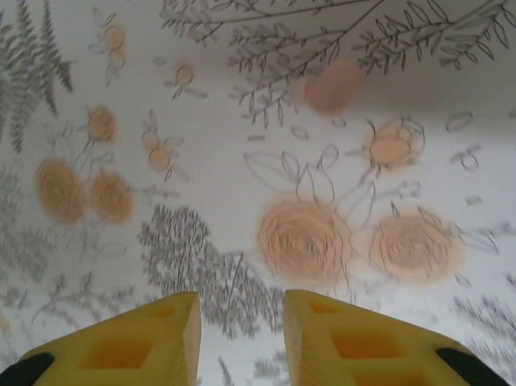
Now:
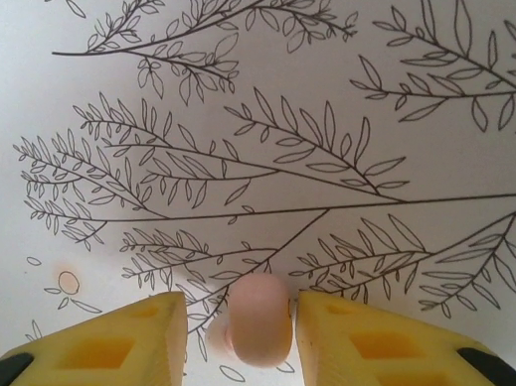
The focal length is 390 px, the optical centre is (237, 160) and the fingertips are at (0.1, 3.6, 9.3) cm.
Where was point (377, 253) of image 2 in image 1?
[415, 26]
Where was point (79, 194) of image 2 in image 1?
[204, 4]
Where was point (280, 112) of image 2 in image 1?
out of view
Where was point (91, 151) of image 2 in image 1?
out of view
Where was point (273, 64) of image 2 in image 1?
out of view
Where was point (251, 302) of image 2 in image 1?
[321, 77]
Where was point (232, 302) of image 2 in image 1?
[307, 75]
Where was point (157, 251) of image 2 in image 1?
[257, 42]
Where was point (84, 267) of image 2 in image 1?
[198, 61]
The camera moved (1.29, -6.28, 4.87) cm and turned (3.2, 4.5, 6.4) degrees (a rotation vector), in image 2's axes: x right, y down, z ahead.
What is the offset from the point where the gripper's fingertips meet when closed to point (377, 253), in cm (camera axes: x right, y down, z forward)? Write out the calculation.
In image 1: (415, 26)
Lens distortion: small
Corrected for the turn = (415, 26) rotated by (-3.2, -4.5, -6.4) degrees = (363, 37)
Shift in y = 37 - 253 = -216 px
Pixels from centre = 37 - 160 = -123 px
Depth = (focal length · move down - pixels from centre · move ahead) / shift = (390 · (-6.28) - (-123) · 4.87) / (-216) = (-2449.2 - (-599.01)) / (-216) = -1850.19 / (-216) = 8.6 cm
Right of the camera = (x - centre x) · depth / focal length = (377 - 237) · 8.6 / 390 = 3.1 cm
Down from the camera = (y - centre y) · depth / focal length = (253 - 160) · 8.6 / 390 = 2.1 cm
Offset = (right, down, depth) - fingertips = (3.1, 2.1, 8.6) - (0.1, 3.6, 9.3) = (3.0, -1.5, -0.7) cm
Would closing now pinch that exact spot? maybe
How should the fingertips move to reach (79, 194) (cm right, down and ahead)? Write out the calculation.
In image 1: (204, 4)
Lens distortion: small
Corrected for the turn = (204, 4) rotated by (-3.2, -4.5, -6.4) degrees = (158, 33)
Shift in y = 33 - 194 = -161 px
Pixels from centre = 33 - 160 = -127 px
Depth = (focal length · move down - pixels from centre · move ahead) / shift = (390 · (-6.28) - (-127) · 4.87) / (-161) = (-2449.2 - (-618.49)) / (-161) = -1830.71 / (-161) = 11.4 cm
Right of the camera = (x - centre x) · depth / focal length = (79 - 237) · 11.4 / 390 = -4.6 cm
Down from the camera = (y - centre y) · depth / focal length = (194 - 160) · 11.4 / 390 = 1.0 cm
Offset = (right, down, depth) - fingertips = (-4.6, 1.0, 11.4) - (0.1, 3.6, 9.3) = (-4.7, -2.6, 2.1) cm
Would closing now pinch that exact spot? no
